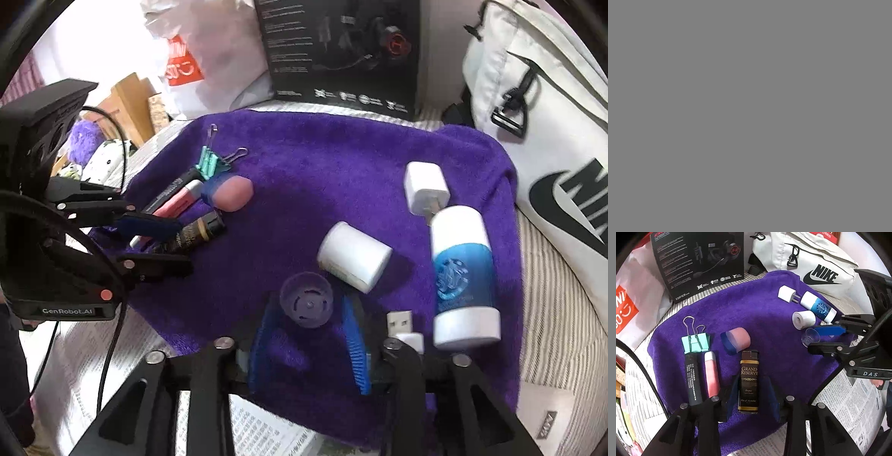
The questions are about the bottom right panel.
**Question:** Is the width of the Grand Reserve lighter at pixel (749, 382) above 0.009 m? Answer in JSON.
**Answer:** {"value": true}

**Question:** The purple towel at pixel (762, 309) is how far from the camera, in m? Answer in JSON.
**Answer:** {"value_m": 0.183}

